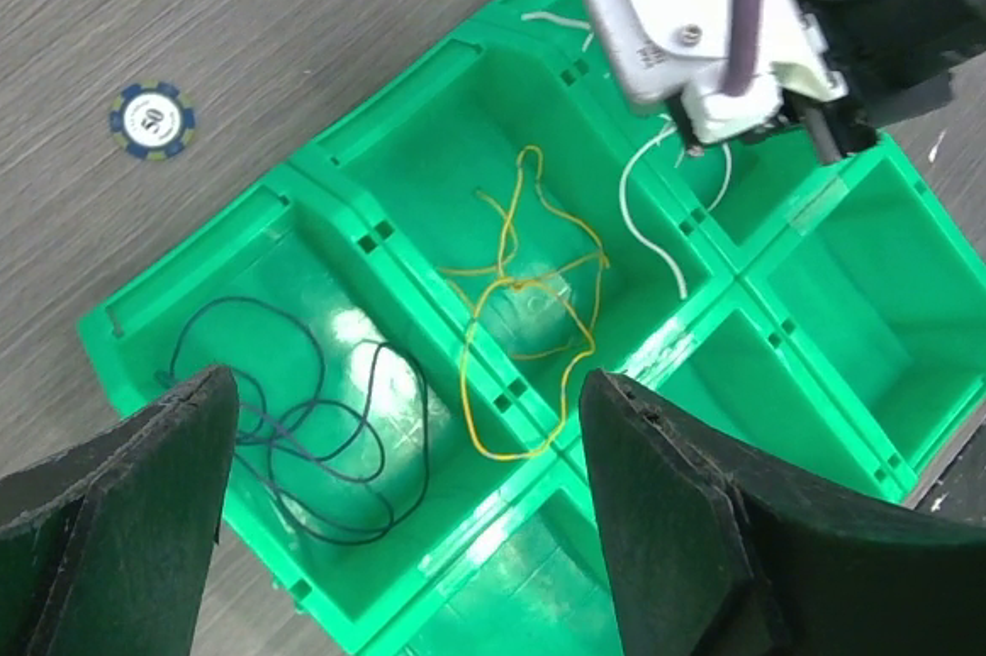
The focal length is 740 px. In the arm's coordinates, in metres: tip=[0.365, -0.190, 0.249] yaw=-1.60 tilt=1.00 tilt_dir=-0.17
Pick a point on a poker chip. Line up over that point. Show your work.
Poker chip: at (150, 119)
Spot straight below the gripper: (325, 377)
Error right in the image: about -0.089 m
Error up in the image: about 0.127 m
Image right, in the arm's axes = (cos(yaw), sin(yaw)) = (cos(-1.60), sin(-1.60)) = (-0.029, -1.000)
Image up, in the arm's axes = (-sin(yaw), cos(yaw)) = (1.000, -0.029)
Move = error right * image right + error up * image up = -0.089 * (-0.029, -1.000) + 0.127 * (1.000, -0.029) = (0.130, 0.085) m
New position = tip + move = (0.365, -0.190) + (0.130, 0.085) = (0.495, -0.105) m
Length of the move = sqrt(0.130^2 + 0.085^2) = 0.155 m
Already lined up (within 0.02 m)? 0.155 >= 0.02, so no
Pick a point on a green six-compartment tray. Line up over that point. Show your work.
Green six-compartment tray: at (844, 333)
Spot straight below the gripper: (325, 377)
Error right in the image: about 0.317 m
Error up in the image: about 0.026 m
Image right, in the arm's axes = (cos(yaw), sin(yaw)) = (cos(-1.60), sin(-1.60)) = (-0.029, -1.000)
Image up, in the arm's axes = (-sin(yaw), cos(yaw)) = (1.000, -0.029)
Move = error right * image right + error up * image up = 0.317 * (-0.029, -1.000) + 0.026 * (1.000, -0.029) = (0.017, -0.318) m
New position = tip + move = (0.365, -0.190) + (0.017, -0.318) = (0.382, -0.508) m
Length of the move = sqrt(0.017^2 + (-0.318)^2) = 0.318 m
Already lined up (within 0.02 m)? 0.318 >= 0.02, so no
